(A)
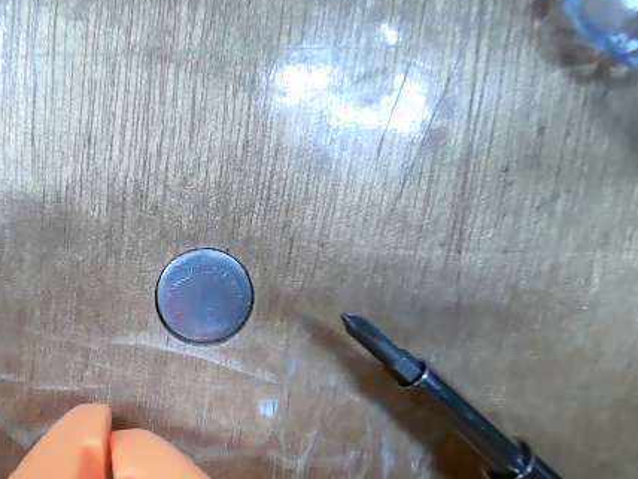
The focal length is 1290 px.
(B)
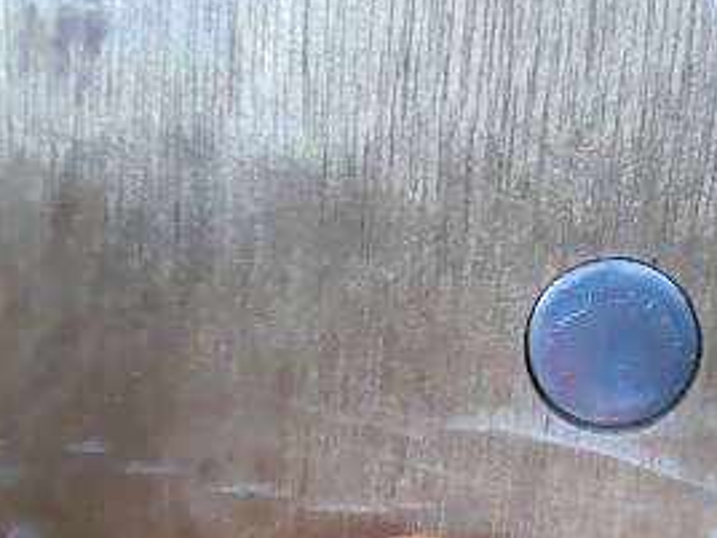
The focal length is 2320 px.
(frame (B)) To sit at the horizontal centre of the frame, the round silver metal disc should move left.
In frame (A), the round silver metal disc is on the left.
